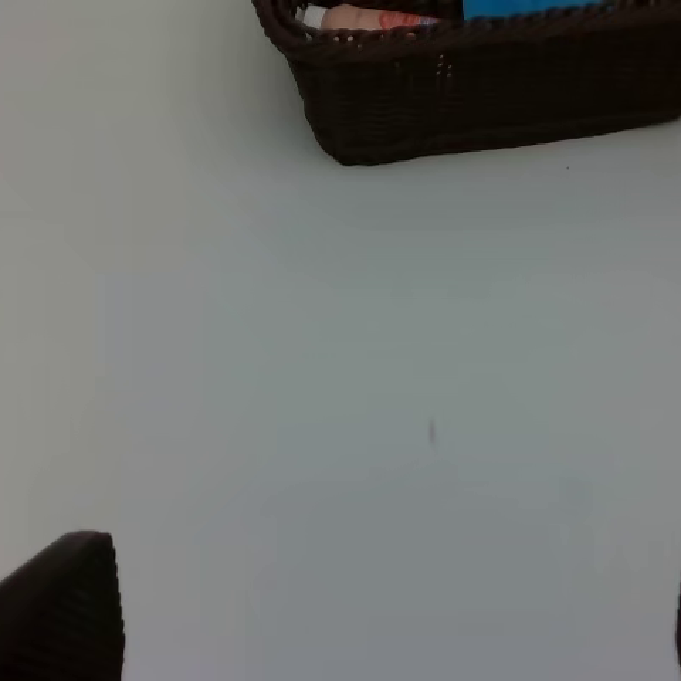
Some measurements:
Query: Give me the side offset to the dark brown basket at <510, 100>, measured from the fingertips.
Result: Right: 2.2 inches
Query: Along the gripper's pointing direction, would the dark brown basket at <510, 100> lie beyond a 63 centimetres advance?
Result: No
